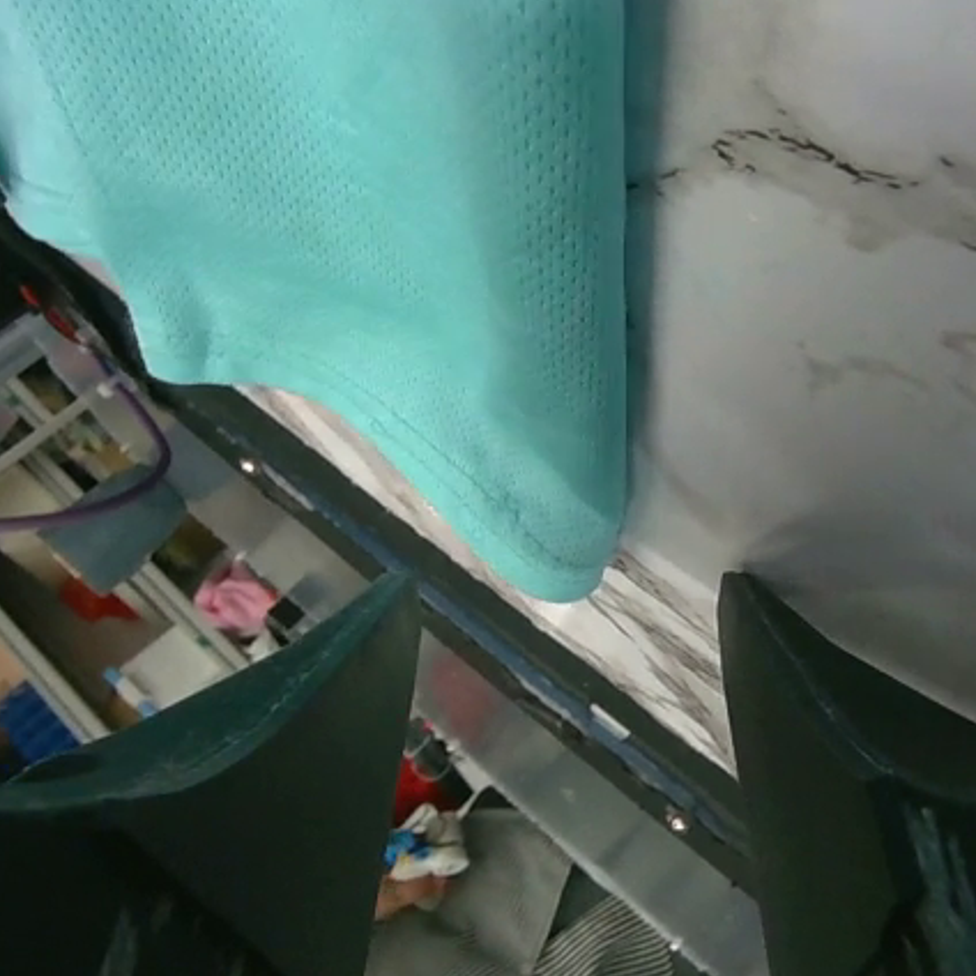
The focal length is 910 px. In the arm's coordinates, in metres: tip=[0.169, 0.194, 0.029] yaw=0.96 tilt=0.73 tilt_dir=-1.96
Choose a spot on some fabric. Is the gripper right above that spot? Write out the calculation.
Fabric: at (330, 136)
Going straight down, the gripper lands at: (617, 542)
Gap right in the picture ≈ -0.051 m
Gap up in the picture ≈ 0.057 m
Picture right, in the arm's axes = (cos(yaw), sin(yaw)) = (cos(0.96), sin(0.96)) = (0.574, 0.819)
Picture up, in the arm's axes = (-sin(yaw), cos(yaw)) = (-0.819, 0.574)
Move = gap right * picture right + gap up * picture up = -0.051 * (0.574, 0.819) + 0.057 * (-0.819, 0.574) = (-0.076, -0.009) m
New position = tip + move = (0.169, 0.194) + (-0.076, -0.009) = (0.093, 0.185) m
Distance to move = sqrt((-0.076)^2 + (-0.009)^2) = 0.077 m
Lined up (within 0.02 m)? 0.077 >= 0.02, so no
